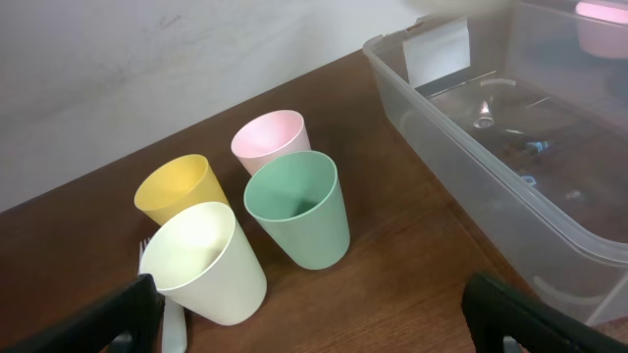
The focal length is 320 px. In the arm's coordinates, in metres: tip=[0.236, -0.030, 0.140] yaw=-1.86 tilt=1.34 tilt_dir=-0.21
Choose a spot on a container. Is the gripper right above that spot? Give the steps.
Container: at (504, 101)
Spot straight below the gripper: below the image
Error right in the image ≈ 0.181 m
Error up in the image ≈ 0.288 m
Image right, in the arm's axes = (cos(yaw), sin(yaw)) = (cos(-1.86), sin(-1.86)) = (-0.285, -0.958)
Image up, in the arm's axes = (-sin(yaw), cos(yaw)) = (0.958, -0.285)
Move = error right · image right + error up · image up = 0.181 · (-0.285, -0.958) + 0.288 · (0.958, -0.285) = (0.224, -0.255) m
New position = tip + move = (0.236, -0.030) + (0.224, -0.255) = (0.460, -0.285) m
Length of the move = √(0.224² + (-0.255)²) = 0.339 m
Lined up (within 0.02 m)? 0.339 ≥ 0.02, so no
